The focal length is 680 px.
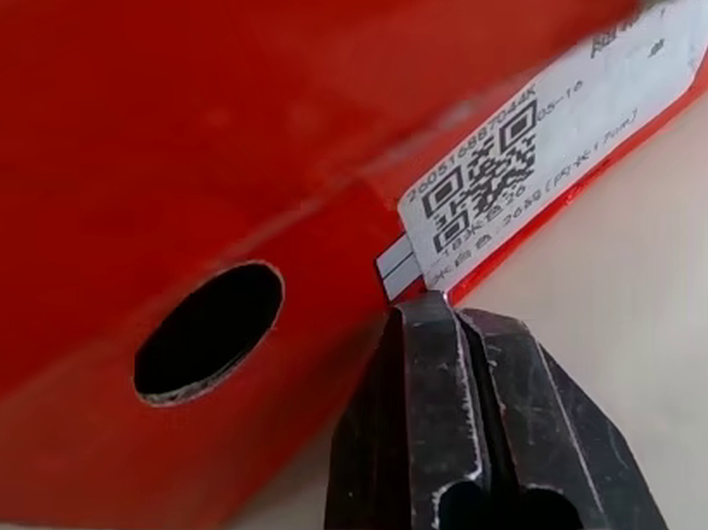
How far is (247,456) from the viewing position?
9.7cm

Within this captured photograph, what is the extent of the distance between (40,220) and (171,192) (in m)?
0.015

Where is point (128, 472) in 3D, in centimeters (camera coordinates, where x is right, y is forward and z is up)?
(-2.5, 7.8, -2.4)

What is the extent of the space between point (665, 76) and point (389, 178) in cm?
5.5

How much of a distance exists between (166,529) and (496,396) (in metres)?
0.054

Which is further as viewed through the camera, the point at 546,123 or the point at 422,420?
the point at 546,123

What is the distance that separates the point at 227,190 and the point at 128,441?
29mm

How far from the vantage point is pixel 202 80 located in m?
0.064

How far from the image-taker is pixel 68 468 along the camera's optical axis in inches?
2.83

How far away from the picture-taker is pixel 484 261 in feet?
0.345

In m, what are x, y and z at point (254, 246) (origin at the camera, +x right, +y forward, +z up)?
(-0.010, 0.070, 0.002)

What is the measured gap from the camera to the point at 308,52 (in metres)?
0.070

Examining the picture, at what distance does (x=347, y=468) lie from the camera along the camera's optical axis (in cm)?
6.8

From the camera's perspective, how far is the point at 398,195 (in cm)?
7.8

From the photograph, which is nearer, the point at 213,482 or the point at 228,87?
the point at 228,87

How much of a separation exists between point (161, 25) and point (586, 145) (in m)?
0.067

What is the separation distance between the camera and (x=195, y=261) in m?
0.069

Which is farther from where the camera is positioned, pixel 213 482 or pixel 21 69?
pixel 213 482

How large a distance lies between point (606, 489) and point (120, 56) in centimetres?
5.6

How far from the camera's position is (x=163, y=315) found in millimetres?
68

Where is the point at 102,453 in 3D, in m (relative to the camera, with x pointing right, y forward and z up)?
(-0.027, 0.073, -0.020)
